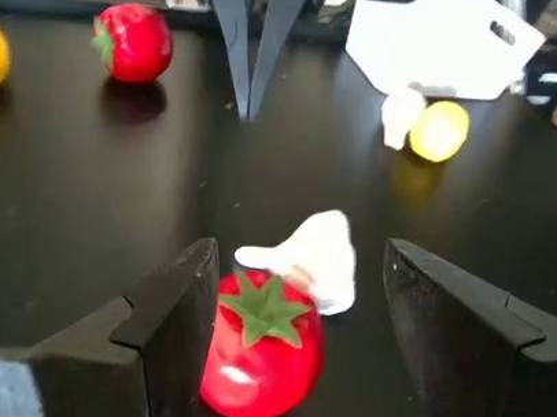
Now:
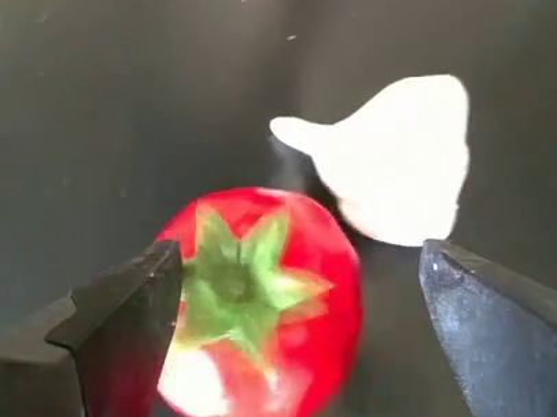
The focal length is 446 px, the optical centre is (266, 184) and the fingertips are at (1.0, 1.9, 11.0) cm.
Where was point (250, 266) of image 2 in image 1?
[268, 301]
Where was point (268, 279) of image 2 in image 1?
[279, 306]
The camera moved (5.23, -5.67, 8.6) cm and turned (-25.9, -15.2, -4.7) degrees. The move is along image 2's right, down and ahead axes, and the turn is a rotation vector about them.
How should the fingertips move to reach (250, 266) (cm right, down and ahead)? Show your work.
In image 1: (268, 301)
Lens distortion: small
Without the rotation = (268, 301) rotated by (25.9, 15.2, 4.7) degrees = (389, 100)
Parallax in y = 100 - 266 = -166 px
Pixels from centre = 100 - 184 = -84 px
Depth = (focal length * move down - pixels from centre * move ahead) / parallax = (446 * (-5.67) - (-84) * 8.6) / (-166) = (-2528.82 - (-722.4)) / (-166) = -1806.42 / (-166) = 10.9 cm
Right of the camera = (x - centre x) * depth / focal length = (250 - 266) * 10.9 / 446 = -0.4 cm
Down from the camera = (y - centre y) * depth / focal length = (266 - 184) * 10.9 / 446 = 2.0 cm
From the fingertips = (right, down, depth) - fingertips = (-0.4, 2.0, 10.9) - (1.0, 1.9, 11.0) = (-1.4, 0.1, -0.1) cm
Between the fingers? yes
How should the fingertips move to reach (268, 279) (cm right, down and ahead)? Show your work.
In image 1: (279, 306)
Lens distortion: small
Without the rotation = (279, 306) rotated by (25.9, 15.2, 4.7) degrees = (400, 106)
Parallax in y = 106 - 279 = -173 px
Pixels from centre = 106 - 184 = -78 px
Depth = (focal length * move down - pixels from centre * move ahead) / parallax = (446 * (-5.67) - (-78) * 8.6) / (-173) = (-2528.82 - (-670.8)) / (-173) = -1858.02 / (-173) = 10.7 cm
Right of the camera = (x - centre x) * depth / focal length = (268 - 266) * 10.7 / 446 = 0.0 cm
Down from the camera = (y - centre y) * depth / focal length = (279 - 184) * 10.7 / 446 = 2.3 cm
From the fingertips = (right, down, depth) - fingertips = (0.0, 2.3, 10.7) - (1.0, 1.9, 11.0) = (-1.0, 0.4, -0.3) cm
Between the fingers? yes
